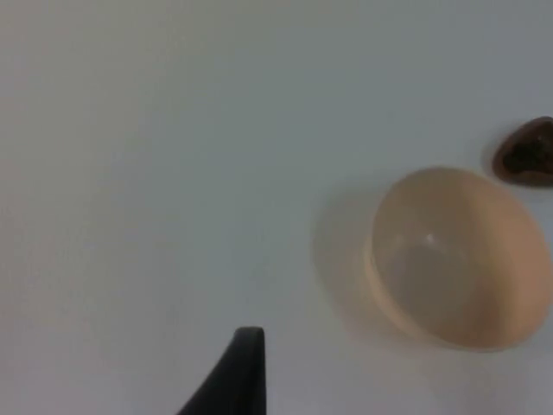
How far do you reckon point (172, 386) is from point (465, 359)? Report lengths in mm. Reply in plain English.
My estimate is 234 mm.

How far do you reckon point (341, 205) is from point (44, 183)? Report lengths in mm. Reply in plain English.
My estimate is 245 mm.

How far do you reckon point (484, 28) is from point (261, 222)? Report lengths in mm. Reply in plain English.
My estimate is 372 mm.

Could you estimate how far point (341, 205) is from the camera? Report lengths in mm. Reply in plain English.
That's 470 mm.

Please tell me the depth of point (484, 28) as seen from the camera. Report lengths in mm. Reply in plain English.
Looks like 612 mm.

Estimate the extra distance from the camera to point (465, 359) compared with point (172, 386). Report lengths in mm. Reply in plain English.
58 mm.

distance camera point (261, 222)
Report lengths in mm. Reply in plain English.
Close to 445 mm.

